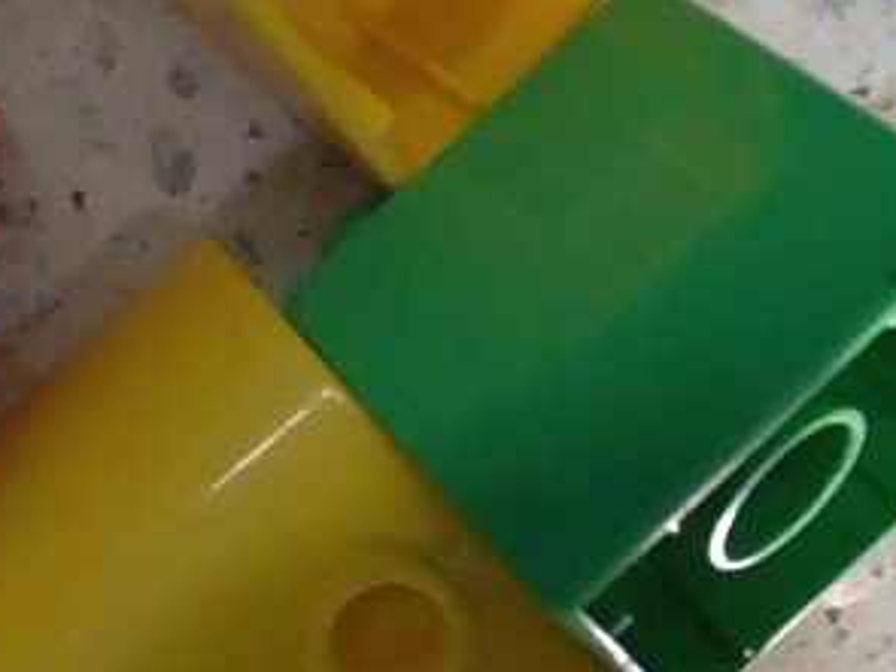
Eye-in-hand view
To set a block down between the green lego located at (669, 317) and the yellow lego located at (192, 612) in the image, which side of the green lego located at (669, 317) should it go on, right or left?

left

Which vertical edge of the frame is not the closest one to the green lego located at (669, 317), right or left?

left

